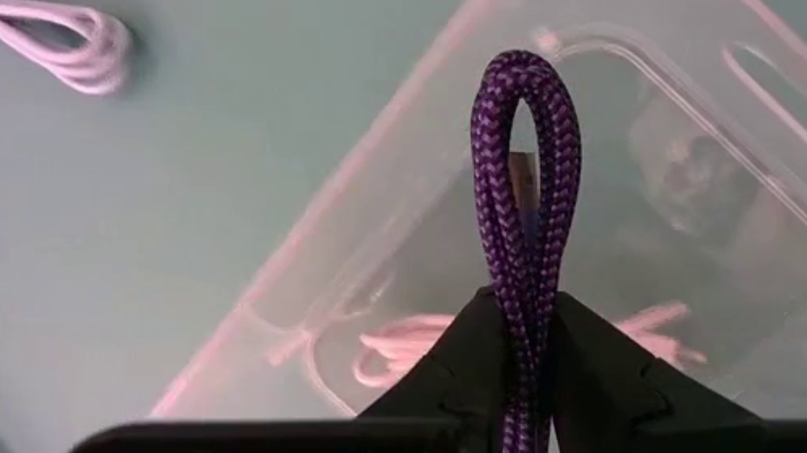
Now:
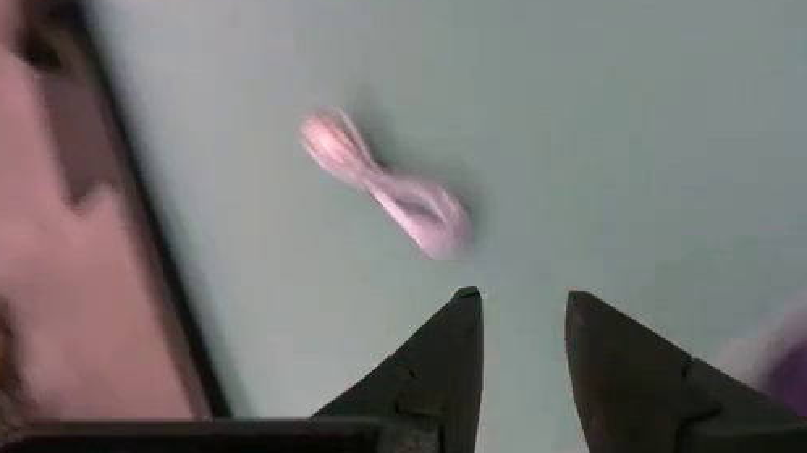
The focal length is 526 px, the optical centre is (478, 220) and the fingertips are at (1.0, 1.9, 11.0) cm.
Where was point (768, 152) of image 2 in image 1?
out of view
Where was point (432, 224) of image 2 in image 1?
[81, 53]
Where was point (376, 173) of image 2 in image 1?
out of view
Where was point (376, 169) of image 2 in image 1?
out of view
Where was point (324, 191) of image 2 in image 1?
out of view
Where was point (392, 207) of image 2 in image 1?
[16, 41]
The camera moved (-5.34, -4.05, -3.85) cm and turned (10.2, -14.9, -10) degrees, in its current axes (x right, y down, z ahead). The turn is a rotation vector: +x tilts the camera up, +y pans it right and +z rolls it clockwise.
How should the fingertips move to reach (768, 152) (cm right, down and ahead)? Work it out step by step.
In image 1: out of view, so can't triangulate
Depth by eye ≈ 21.4 cm
Right of the camera = (x - centre x) × depth / focal length = (768 - 478) × 21.4 / 526 = 11.8 cm
Down from the camera = (y - centre y) × depth / focal length = (152 - 220) × 21.4 / 526 = -2.8 cm
Offset = (right, down, depth) - fingertips = (11.8, -2.8, 21.4) - (1.0, 1.9, 11.0) = (10.8, -4.7, 10.4) cm
Is that point where the fingertips would close? no
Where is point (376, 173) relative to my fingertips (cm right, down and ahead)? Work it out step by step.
In image 1: out of view, so can't triangulate
Depth by eye ≈ 29.6 cm
Right of the camera = (x - centre x) × depth / focal length = (376 - 478) × 29.6 / 526 = -5.7 cm
Down from the camera = (y - centre y) × depth / focal length = (173 - 220) × 29.6 / 526 = -2.6 cm
Offset = (right, down, depth) - fingertips = (-5.7, -2.6, 29.6) - (1.0, 1.9, 11.0) = (-6.7, -4.5, 18.6) cm
Is that point where the fingertips would close? no
